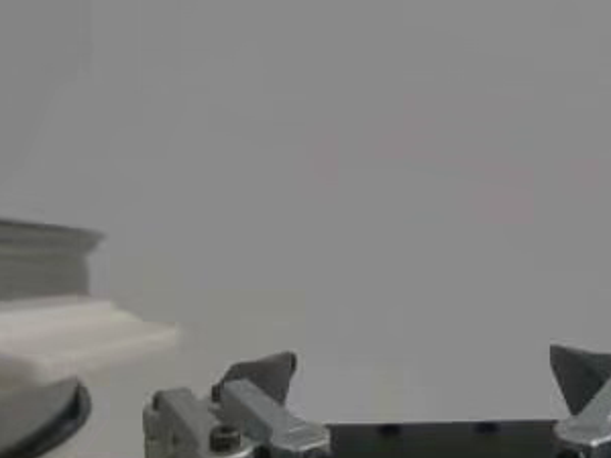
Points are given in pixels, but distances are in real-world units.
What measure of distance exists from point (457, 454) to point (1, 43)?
1.939 ft

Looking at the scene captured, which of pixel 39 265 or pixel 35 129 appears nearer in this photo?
pixel 39 265

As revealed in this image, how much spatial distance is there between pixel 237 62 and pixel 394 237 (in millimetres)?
210

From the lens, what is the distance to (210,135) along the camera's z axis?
614 mm

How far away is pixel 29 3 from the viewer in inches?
24.28

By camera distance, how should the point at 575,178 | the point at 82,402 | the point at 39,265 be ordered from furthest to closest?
the point at 575,178
the point at 82,402
the point at 39,265

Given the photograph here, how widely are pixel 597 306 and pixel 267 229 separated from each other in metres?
0.313

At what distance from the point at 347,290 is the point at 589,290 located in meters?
0.226

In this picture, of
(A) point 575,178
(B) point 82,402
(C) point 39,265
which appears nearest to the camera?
(C) point 39,265

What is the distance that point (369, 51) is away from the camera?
1.990 ft

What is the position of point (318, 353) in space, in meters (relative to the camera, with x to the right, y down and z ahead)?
(0.014, 0.111, 0.611)

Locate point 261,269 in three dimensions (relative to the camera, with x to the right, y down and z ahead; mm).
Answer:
(-37, 36, 614)

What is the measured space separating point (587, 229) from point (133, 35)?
445mm

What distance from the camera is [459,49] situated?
603 millimetres

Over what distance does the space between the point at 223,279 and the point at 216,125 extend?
0.451 ft

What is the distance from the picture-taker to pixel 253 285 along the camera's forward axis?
0.615 meters

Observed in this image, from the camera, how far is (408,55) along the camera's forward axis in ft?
1.986

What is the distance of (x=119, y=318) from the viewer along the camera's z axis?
24.0 centimetres

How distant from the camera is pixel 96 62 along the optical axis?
616mm

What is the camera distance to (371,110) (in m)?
0.607

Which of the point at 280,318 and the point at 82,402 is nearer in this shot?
the point at 82,402

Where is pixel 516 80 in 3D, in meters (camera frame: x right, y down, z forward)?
(0.196, -0.138, 0.601)

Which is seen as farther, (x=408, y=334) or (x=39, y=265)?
(x=408, y=334)
